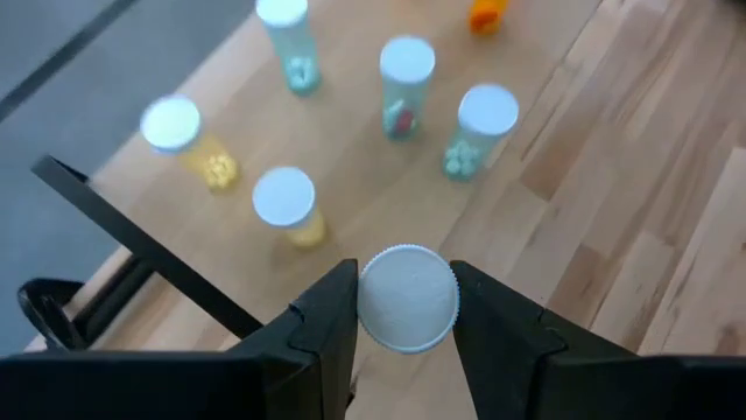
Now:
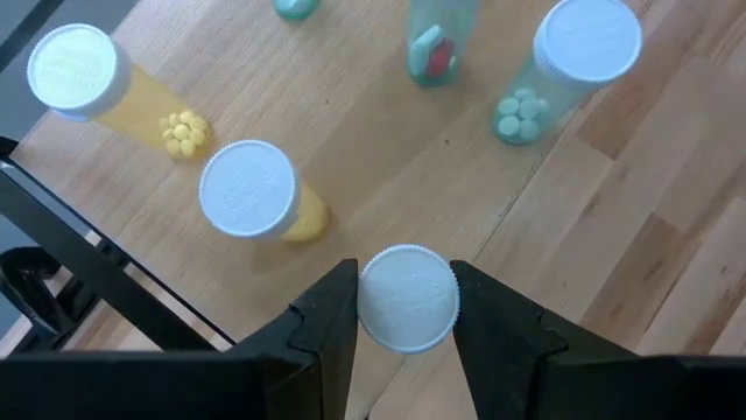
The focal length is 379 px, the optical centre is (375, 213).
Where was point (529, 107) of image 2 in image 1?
[466, 154]
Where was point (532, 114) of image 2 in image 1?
[468, 159]
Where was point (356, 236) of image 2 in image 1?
[346, 244]
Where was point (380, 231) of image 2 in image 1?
[364, 240]
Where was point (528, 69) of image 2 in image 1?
[457, 127]
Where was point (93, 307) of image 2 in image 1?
[104, 331]
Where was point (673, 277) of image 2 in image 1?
[601, 294]
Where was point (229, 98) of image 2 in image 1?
[254, 147]
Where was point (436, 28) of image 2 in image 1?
[401, 101]
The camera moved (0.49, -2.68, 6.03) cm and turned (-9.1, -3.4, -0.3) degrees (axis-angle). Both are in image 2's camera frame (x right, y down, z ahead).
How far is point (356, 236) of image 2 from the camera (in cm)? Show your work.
Match in image 1: (346, 244)
Lens distortion: small
Corrected for the turn = (346, 244) rotated by (9.1, 3.4, 0.3) degrees = (369, 184)
Disparity in y = 184 - 236 = -52 px
Pixels from centre = 184 - 213 = -29 px
Depth = (focal length * move down - pixels from centre * move ahead) / disparity = (379 * (-2.68) - (-29) * 6.03) / (-52) = (-1015.72 - (-174.87)) / (-52) = -840.85 / (-52) = 16.2 cm
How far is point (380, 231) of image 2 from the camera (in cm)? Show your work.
Match in image 1: (364, 240)
Lens distortion: small
Corrected for the turn = (364, 240) rotated by (9.1, 3.4, 0.3) degrees = (387, 180)
Disparity in y = 180 - 231 = -51 px
Pixels from centre = 180 - 213 = -33 px
Depth = (focal length * move down - pixels from centre * move ahead) / disparity = (379 * (-2.68) - (-33) * 6.03) / (-51) = (-1015.72 - (-198.99)) / (-51) = -816.73 / (-51) = 16.0 cm
